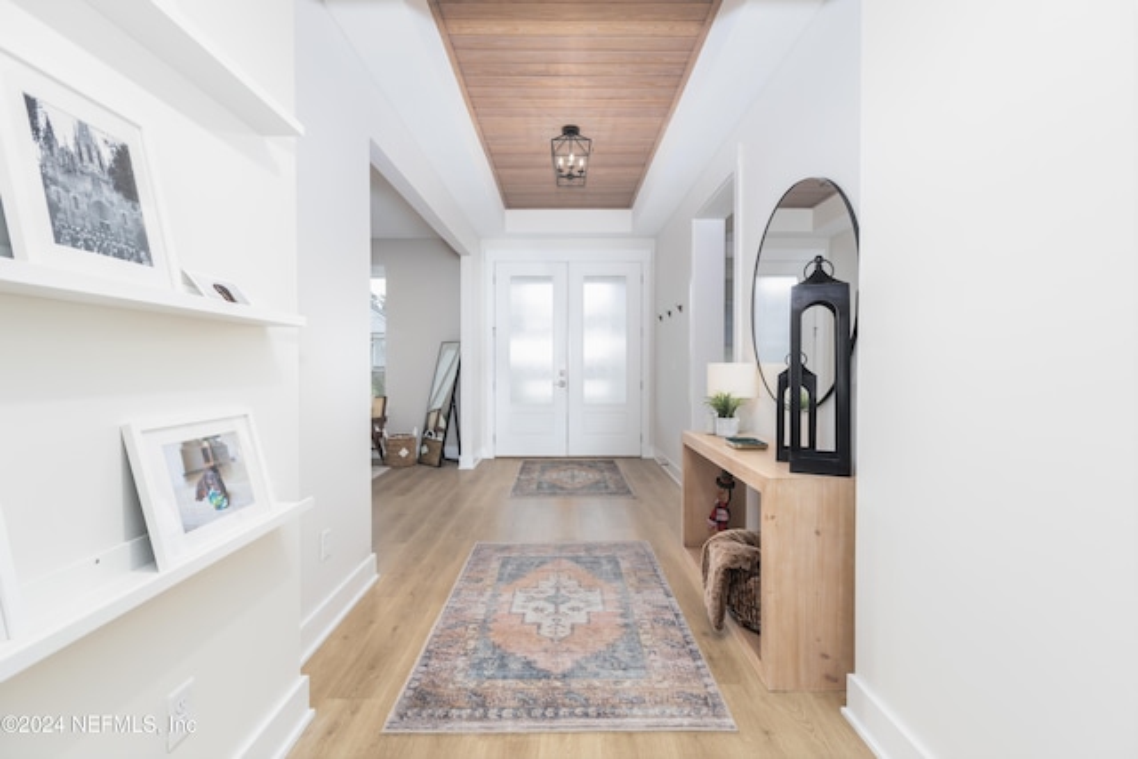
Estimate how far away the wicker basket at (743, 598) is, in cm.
215.8
